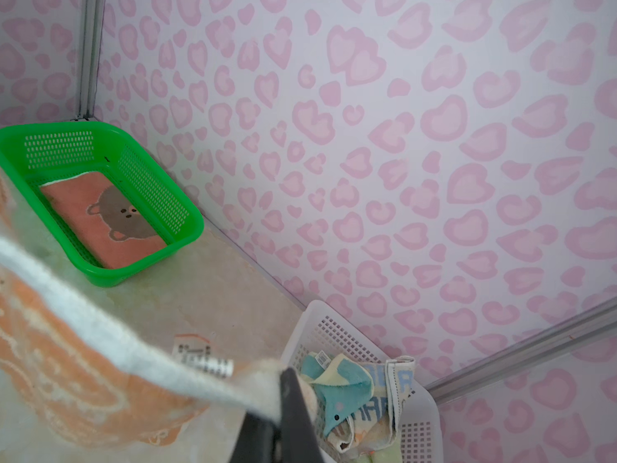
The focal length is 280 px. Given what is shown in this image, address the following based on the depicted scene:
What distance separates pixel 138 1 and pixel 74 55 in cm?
24.0

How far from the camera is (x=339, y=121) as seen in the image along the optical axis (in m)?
0.567

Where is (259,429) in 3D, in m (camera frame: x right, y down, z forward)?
(-0.012, 0.045, 0.068)

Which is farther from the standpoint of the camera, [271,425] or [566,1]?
[566,1]

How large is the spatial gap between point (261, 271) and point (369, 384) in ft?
1.159

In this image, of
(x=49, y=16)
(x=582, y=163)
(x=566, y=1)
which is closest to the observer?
(x=566, y=1)

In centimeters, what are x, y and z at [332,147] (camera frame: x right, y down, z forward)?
(4.6, -16.5, 59.1)

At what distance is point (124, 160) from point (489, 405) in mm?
964

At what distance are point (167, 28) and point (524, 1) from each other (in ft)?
2.168

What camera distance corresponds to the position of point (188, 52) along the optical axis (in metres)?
0.601

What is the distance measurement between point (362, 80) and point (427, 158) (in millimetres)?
183

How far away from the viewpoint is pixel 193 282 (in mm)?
605

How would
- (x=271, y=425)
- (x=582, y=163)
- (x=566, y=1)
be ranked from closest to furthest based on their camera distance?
(x=271, y=425) < (x=566, y=1) < (x=582, y=163)

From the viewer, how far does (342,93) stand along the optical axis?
54.6 cm

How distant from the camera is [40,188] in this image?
19.50 inches

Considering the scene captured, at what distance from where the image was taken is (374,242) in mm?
644

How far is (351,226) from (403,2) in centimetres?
38.8

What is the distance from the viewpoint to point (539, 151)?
493mm

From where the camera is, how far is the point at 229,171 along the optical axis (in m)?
0.691

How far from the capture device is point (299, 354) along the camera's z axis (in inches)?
25.39

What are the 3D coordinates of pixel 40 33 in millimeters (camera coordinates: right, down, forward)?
(-617, -429, 561)

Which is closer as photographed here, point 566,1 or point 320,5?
point 566,1

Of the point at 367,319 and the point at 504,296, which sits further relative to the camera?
the point at 367,319
